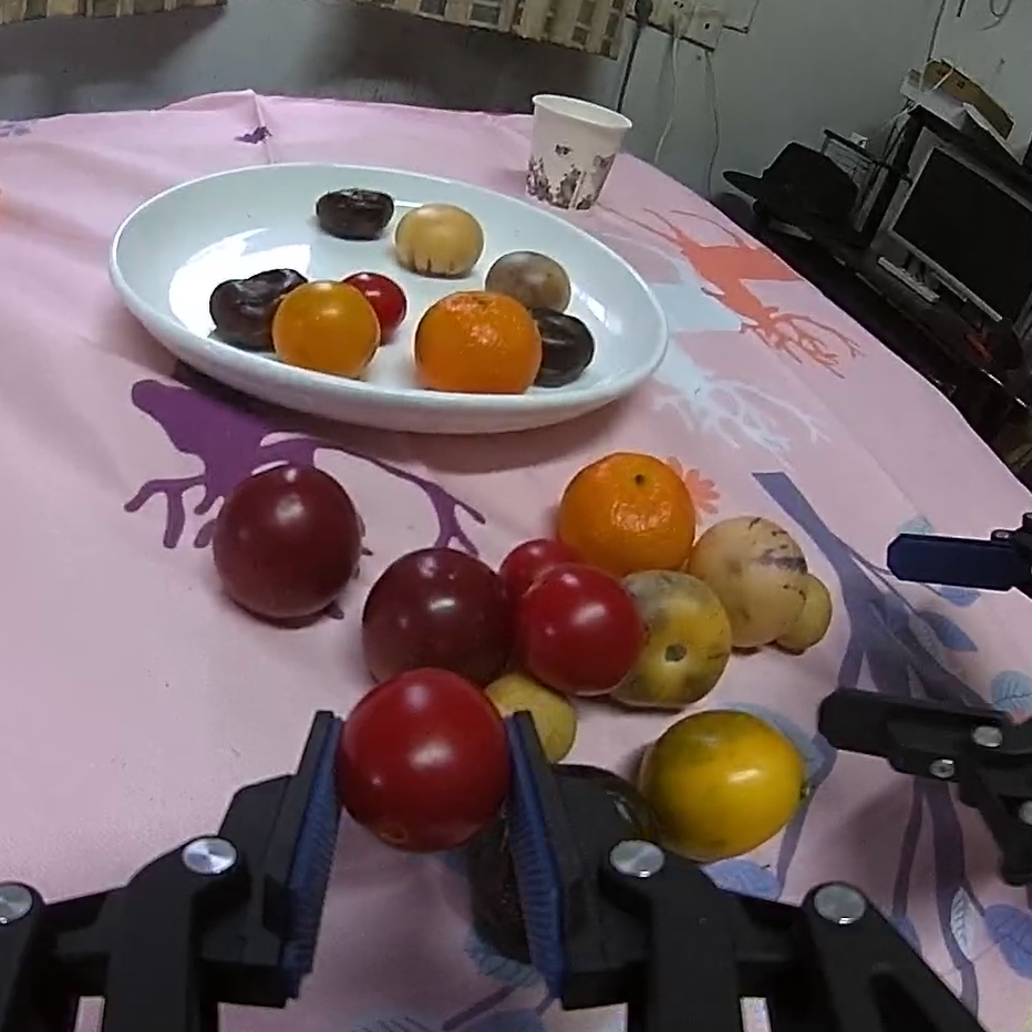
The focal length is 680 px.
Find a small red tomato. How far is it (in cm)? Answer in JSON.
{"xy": [422, 770], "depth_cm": 9.9}
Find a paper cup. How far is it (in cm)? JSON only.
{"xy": [576, 140], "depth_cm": 38.9}
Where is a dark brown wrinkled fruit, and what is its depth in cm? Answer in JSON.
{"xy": [354, 215], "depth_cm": 33.1}
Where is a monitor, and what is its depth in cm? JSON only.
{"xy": [951, 215], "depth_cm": 103.6}
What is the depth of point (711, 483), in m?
0.259
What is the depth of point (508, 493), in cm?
23.4
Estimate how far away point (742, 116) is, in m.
1.098
